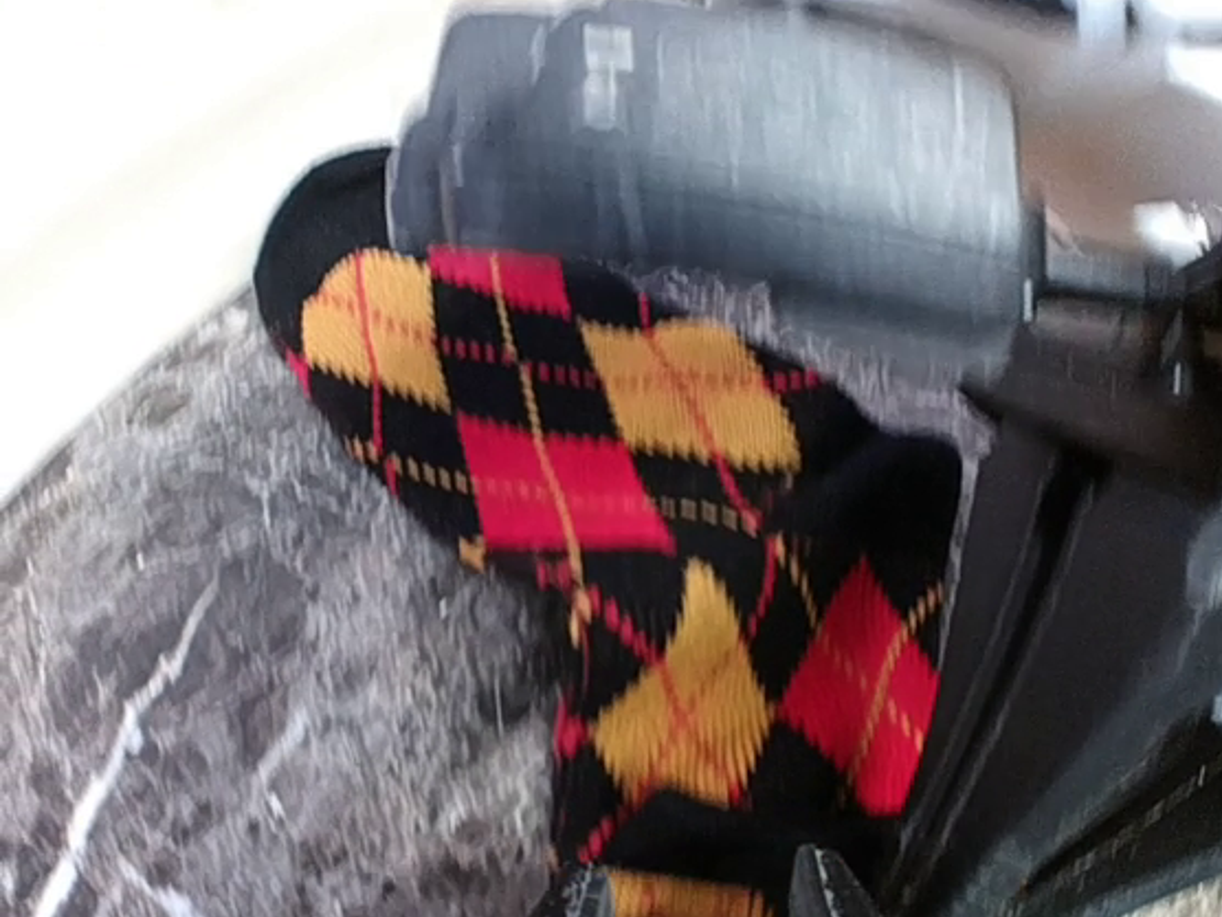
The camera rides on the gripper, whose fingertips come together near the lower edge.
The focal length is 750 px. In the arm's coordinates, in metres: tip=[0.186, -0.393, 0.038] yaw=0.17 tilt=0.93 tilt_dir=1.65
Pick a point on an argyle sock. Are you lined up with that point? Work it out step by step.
Argyle sock: at (739, 542)
Where the gripper would land if lowered vertically: (690, 902)
Offset right in the image ≈ 0.010 m
Offset up in the image ≈ 0.066 m
Image right, in the arm's axes = (cos(yaw), sin(yaw)) = (cos(0.17), sin(0.17)) = (0.986, 0.169)
Image up, in the arm's axes = (-sin(yaw), cos(yaw)) = (-0.169, 0.986)
Move = offset right × image right + offset up × image up = 0.010 × (0.986, 0.169) + 0.066 × (-0.169, 0.986) = (-0.001, 0.067) m
Target = tip + move = (0.186, -0.393) + (-0.001, 0.067) = (0.185, -0.326) m
Length of the move = √((-0.001)² + 0.067²) = 0.067 m
Lined up (within 0.02 m)? 0.067 ≥ 0.02, so no
